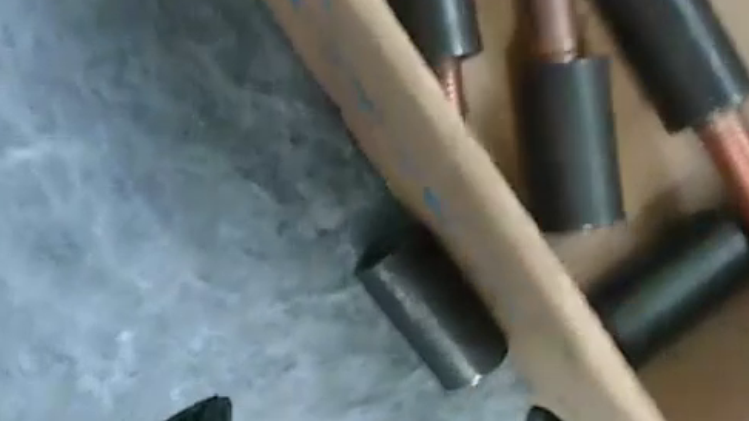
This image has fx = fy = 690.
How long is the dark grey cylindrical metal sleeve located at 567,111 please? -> 3.5 cm.
